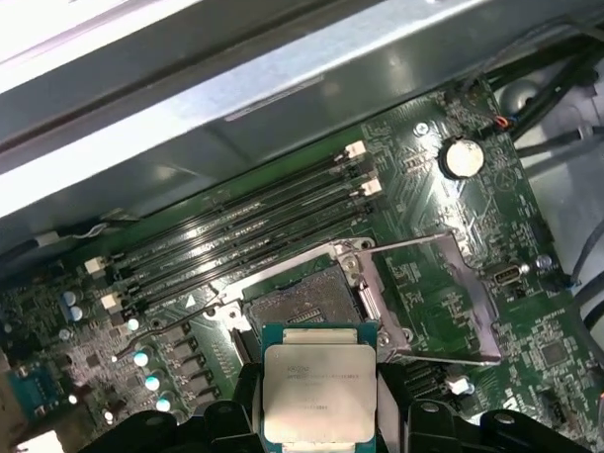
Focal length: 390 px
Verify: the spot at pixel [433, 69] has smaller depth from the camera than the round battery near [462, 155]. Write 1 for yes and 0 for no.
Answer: 1
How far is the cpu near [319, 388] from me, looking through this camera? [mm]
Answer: It's 149 mm away.
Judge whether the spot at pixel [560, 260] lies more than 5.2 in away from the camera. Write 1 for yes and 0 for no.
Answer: 1
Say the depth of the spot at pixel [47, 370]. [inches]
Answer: About 8.7 in from the camera.
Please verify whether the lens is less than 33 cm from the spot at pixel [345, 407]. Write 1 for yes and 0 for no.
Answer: 1
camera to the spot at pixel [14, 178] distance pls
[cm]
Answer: I'd estimate 6.7 cm.
